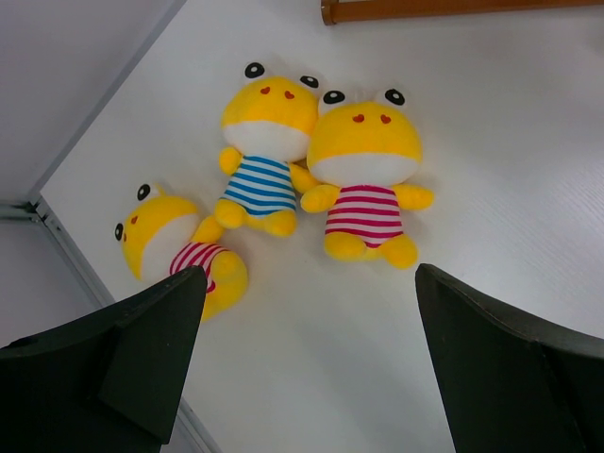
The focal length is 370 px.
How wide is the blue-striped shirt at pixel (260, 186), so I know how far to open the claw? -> A gripper closing on the blue-striped shirt at pixel (260, 186) needs an opening of about 7.8 centimetres.
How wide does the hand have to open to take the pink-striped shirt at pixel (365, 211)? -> Measured across, the pink-striped shirt at pixel (365, 211) comes to 7.6 centimetres.
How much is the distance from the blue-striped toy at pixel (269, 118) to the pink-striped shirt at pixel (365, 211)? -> Going straight from the blue-striped toy at pixel (269, 118) to the pink-striped shirt at pixel (365, 211) covers 14.4 centimetres.
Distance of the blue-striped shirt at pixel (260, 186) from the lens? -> The distance between the camera and the blue-striped shirt at pixel (260, 186) comes out to 41.8 centimetres.
